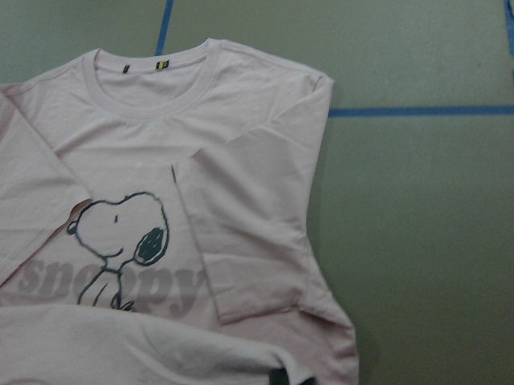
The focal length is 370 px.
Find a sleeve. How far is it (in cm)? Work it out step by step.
Position in the image: (245, 188)
Endpoints: (178, 187), (307, 203)
Apparent size = sqrt((307 - 178)^2 + (203 - 187)^2) = 130 px
Real size ≈ 13.8 cm
Depth = focal length * real size / apparent size = 370 * 13.8 / 130 = 39.3 cm
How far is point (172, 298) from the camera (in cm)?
35.5
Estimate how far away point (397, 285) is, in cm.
32.0
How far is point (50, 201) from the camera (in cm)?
42.3
